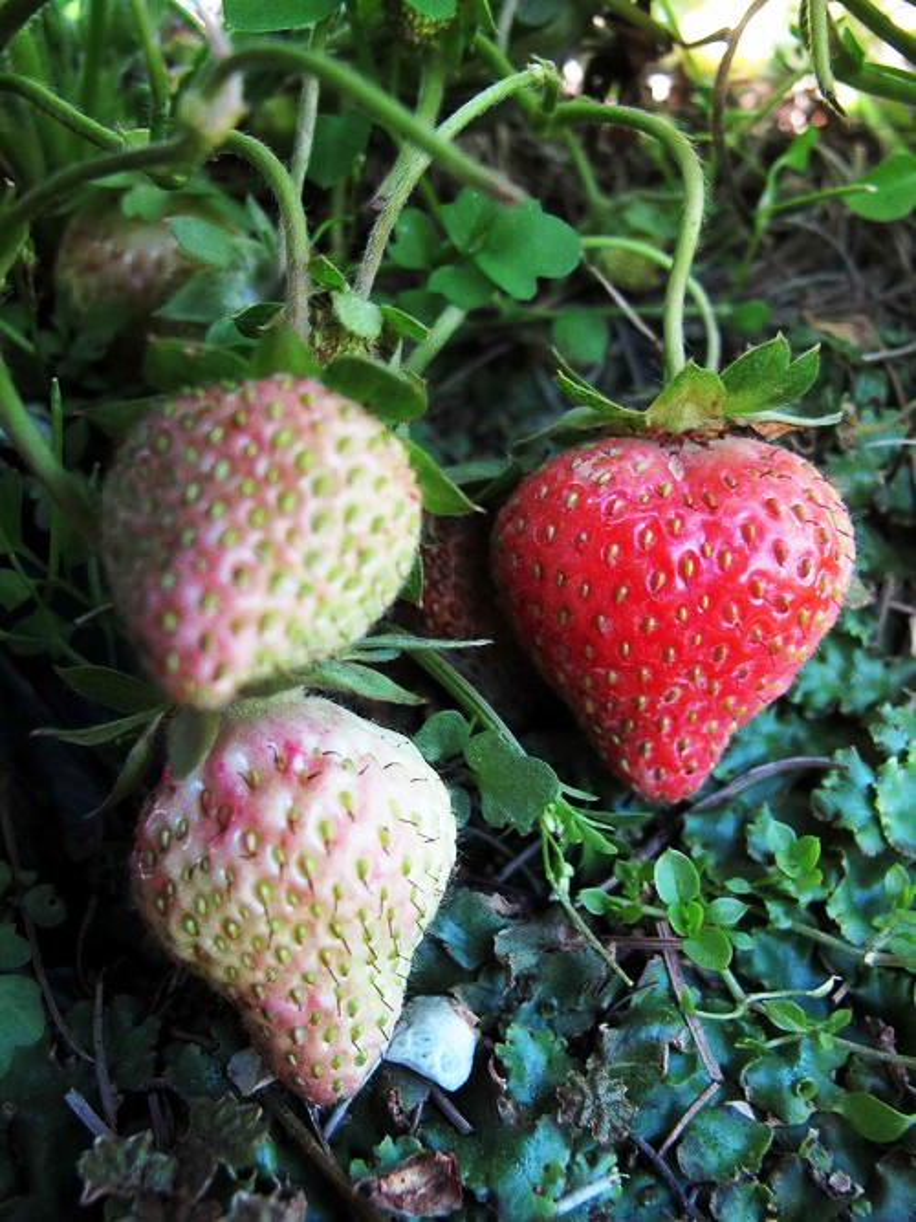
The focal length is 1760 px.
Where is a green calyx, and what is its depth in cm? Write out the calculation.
Pixel: (708, 398)
Edge pixels: (539, 435), (814, 380)
Apparent size = √((814 − 539)² + (435 − 380)²) = 280 px
Real size ≈ 2.6 cm
Depth = focal length × real size / apparent size = 1760 × 2.6 / 280 = 16.3 cm
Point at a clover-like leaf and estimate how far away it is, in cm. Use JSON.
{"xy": [510, 781], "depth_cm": 15.6}
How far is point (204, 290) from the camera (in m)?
0.18
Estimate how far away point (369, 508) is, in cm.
12.9
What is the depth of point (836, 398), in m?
0.20
